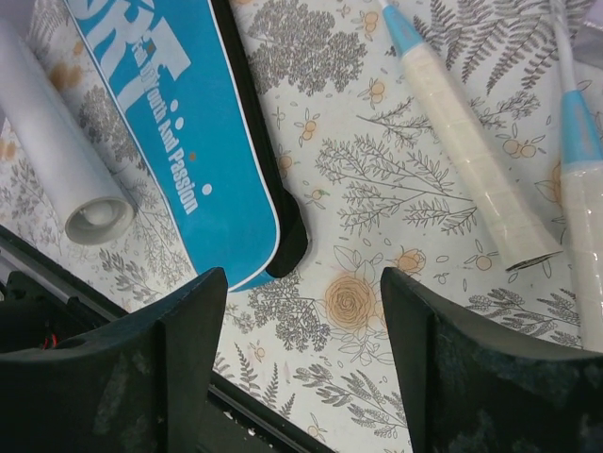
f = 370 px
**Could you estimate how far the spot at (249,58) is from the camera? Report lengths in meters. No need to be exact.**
0.34 m

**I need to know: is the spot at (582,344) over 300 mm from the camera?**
no

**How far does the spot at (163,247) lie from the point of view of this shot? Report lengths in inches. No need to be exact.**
15 in

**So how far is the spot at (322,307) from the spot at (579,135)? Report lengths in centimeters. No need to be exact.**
20 cm

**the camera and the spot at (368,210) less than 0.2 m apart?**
no

